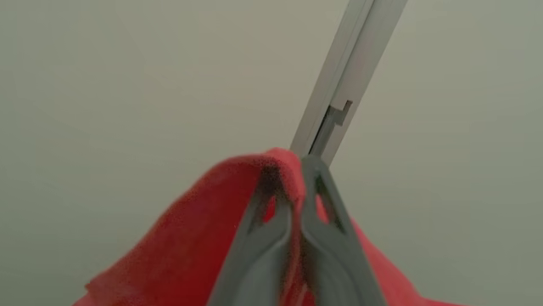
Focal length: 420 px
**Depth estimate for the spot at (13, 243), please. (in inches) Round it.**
About 18 inches from the camera.

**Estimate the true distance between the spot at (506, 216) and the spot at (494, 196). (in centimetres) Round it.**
Around 5 centimetres, point to point.

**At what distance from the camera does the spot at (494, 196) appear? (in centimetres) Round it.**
Roughly 61 centimetres from the viewpoint.

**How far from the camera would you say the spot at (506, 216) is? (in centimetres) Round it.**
About 63 centimetres.

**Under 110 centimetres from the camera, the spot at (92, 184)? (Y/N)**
Y

